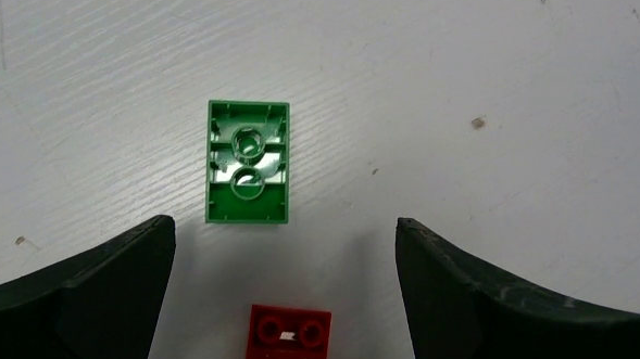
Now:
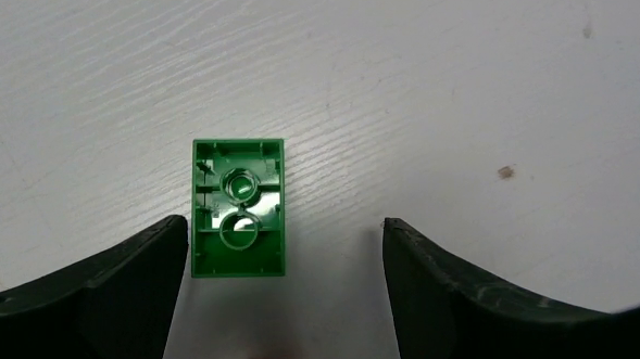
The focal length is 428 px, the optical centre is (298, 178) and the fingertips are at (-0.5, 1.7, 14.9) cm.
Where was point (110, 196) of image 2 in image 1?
[127, 157]
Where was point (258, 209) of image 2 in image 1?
[263, 165]
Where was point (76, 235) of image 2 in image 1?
[98, 194]
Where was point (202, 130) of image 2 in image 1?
[208, 94]
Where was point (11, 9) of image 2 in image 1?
out of view
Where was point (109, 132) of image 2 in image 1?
[121, 98]
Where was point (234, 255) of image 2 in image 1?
[243, 204]
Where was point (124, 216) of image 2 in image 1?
[141, 175]
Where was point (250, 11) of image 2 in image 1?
out of view
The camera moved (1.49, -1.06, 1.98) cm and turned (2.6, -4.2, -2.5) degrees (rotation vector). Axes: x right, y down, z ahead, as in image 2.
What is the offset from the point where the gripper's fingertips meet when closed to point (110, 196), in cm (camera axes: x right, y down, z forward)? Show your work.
Match in image 1: (127, 157)
Lens distortion: small
Without the rotation = (127, 157) rotated by (-2.6, 4.2, 2.5) degrees = (163, 170)
Disparity in x = 163 - 110 = 53 px
Pixels from centre = 163 - 298 = -135 px
Depth = (focal length * move right - pixels from centre * move ahead) / disparity = (428 * 1.49 - (-135) * 1.98) / 53 = (637.72 - (-267.3)) / 53 = 905.02 / 53 = 17.1 cm
Right of the camera = (x - centre x) * depth / focal length = (110 - 298) * 17.1 / 428 = -7.5 cm
Down from the camera = (y - centre y) * depth / focal length = (196 - 178) * 17.1 / 428 = 0.7 cm
Offset = (right, down, depth) - fingertips = (-7.5, 0.7, 17.1) - (-0.5, 1.7, 14.9) = (-7.0, -1.0, 2.2) cm
Between the fingers? no
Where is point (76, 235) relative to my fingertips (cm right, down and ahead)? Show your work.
Match in image 1: (98, 194)
Lens distortion: small
Without the rotation = (98, 194) rotated by (-2.6, 4.2, 2.5) degrees = (134, 205)
Disparity in x = 134 - 76 = 58 px
Pixels from centre = 134 - 298 = -164 px
Depth = (focal length * move right - pixels from centre * move ahead) / disparity = (428 * 1.49 - (-164) * 1.98) / 58 = (637.72 - (-324.72)) / 58 = 962.44 / 58 = 16.6 cm
Right of the camera = (x - centre x) * depth / focal length = (76 - 298) * 16.6 / 428 = -8.6 cm
Down from the camera = (y - centre y) * depth / focal length = (235 - 178) * 16.6 / 428 = 2.2 cm
Offset = (right, down, depth) - fingertips = (-8.6, 2.2, 16.6) - (-0.5, 1.7, 14.9) = (-8.1, 0.5, 1.7) cm
Between the fingers? no
